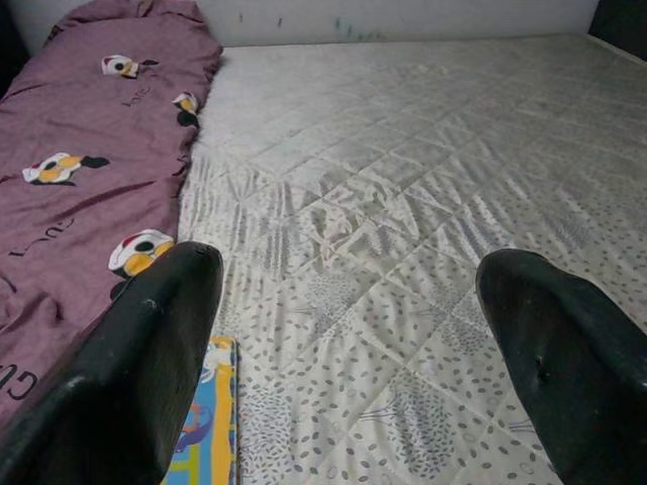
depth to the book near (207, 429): 392 mm
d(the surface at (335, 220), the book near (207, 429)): 352 mm
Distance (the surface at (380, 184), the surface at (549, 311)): 656 mm
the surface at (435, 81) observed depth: 1072 mm
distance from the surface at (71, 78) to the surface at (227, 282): 798 mm
